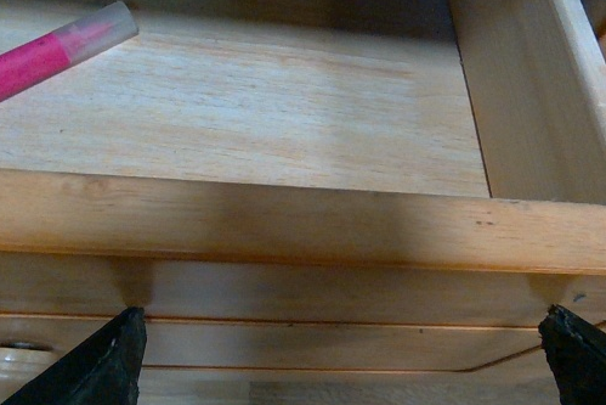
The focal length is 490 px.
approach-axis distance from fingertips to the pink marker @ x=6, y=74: 123 millimetres
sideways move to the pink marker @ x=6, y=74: left 129 millimetres
